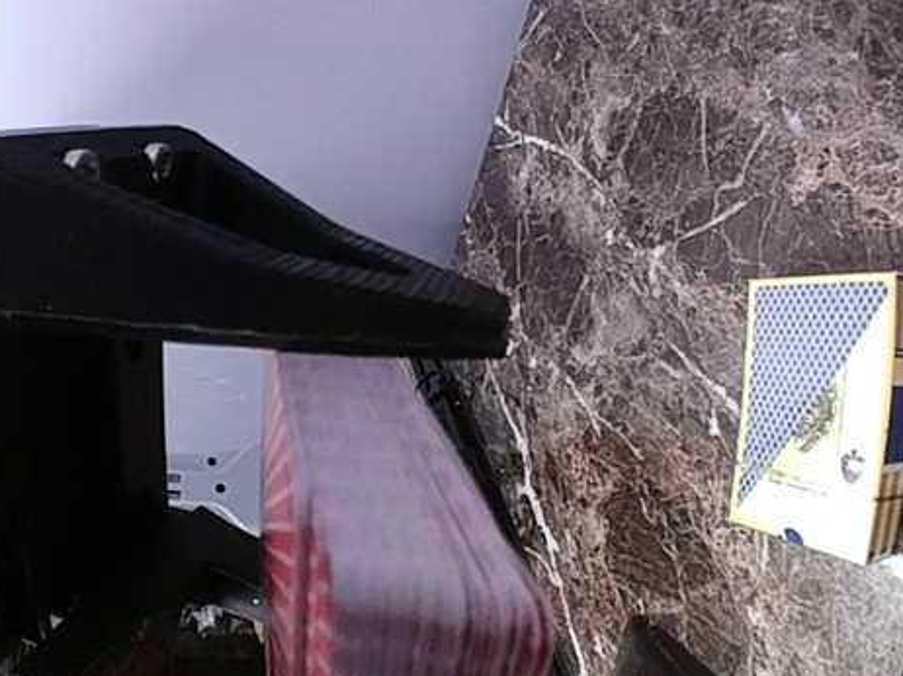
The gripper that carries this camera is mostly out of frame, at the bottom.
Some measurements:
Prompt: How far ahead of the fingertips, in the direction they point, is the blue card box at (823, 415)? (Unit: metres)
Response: Close to 0.093 m.

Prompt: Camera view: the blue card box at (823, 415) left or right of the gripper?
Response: Pretty sure it's right.

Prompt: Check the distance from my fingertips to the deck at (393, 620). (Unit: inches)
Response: Close to 2.4 in.

